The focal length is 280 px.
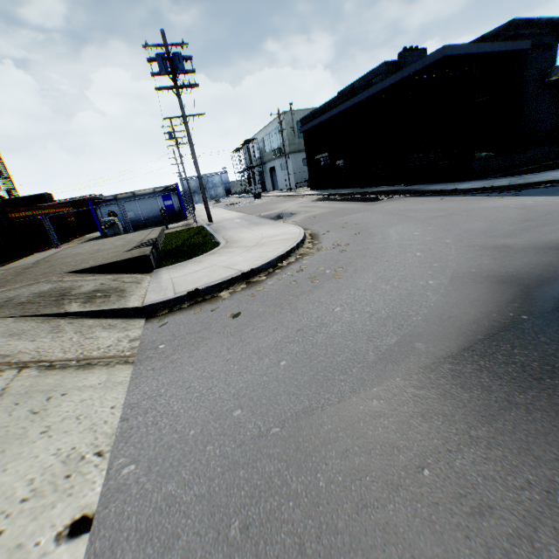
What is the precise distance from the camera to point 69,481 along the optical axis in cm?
221

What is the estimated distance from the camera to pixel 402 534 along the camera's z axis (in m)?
1.59

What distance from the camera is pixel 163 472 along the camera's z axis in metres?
2.22

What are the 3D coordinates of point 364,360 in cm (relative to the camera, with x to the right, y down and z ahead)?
(93, 88, 306)

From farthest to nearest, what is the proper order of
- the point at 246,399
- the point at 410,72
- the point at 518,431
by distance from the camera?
1. the point at 410,72
2. the point at 246,399
3. the point at 518,431

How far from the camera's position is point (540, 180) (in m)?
10.7

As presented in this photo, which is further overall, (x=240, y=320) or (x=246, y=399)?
(x=240, y=320)

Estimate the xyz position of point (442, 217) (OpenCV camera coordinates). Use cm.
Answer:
(504, -191, 866)

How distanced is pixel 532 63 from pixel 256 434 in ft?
75.1

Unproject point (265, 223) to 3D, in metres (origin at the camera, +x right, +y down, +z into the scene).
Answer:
(-0.63, -2.63, 13.07)

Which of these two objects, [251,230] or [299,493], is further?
[251,230]

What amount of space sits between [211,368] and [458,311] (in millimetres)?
3227

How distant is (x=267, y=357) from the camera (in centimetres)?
342

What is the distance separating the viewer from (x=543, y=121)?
1652 centimetres

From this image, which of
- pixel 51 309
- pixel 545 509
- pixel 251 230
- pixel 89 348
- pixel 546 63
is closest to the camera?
pixel 545 509

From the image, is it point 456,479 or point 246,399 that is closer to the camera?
point 456,479

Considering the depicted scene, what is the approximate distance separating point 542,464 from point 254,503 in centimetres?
189

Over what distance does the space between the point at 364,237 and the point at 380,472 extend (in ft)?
22.7

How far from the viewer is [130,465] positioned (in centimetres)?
234

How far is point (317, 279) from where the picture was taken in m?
5.63

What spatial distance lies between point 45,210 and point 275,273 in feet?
71.8

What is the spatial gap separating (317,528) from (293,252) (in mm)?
6397

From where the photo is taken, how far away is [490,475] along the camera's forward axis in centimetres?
179
